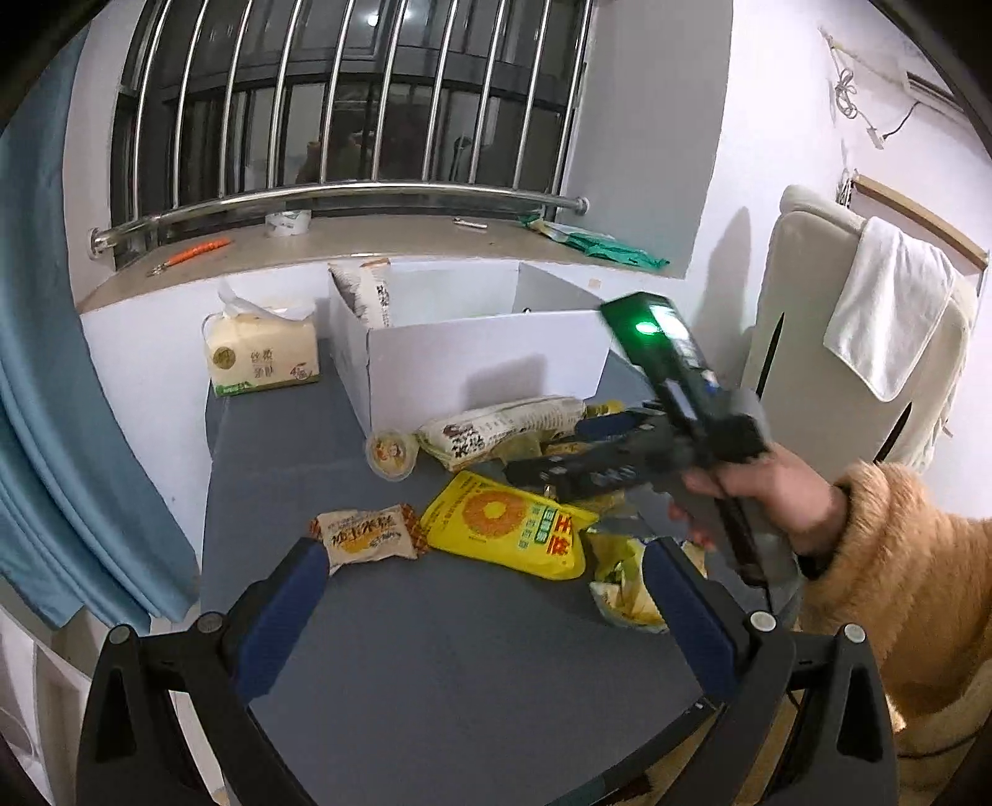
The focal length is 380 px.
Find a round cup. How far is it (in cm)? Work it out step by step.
Position in the image: (391, 453)
Edges: (392, 433), (392, 481)
Apparent span = 481 - 433 = 48 px
True span ≈ 4.1 cm
Distance from the camera = focal length * true span / apparent span = 380 * 4.1 / 48 = 32.5 cm
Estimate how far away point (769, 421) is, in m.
0.795
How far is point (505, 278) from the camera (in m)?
0.536
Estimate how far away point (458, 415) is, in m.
0.338
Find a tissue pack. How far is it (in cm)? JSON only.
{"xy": [264, 351], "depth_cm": 36.2}
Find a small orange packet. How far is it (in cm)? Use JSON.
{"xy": [366, 537], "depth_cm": 24.4}
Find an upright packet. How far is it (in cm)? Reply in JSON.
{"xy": [366, 292], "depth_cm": 38.4}
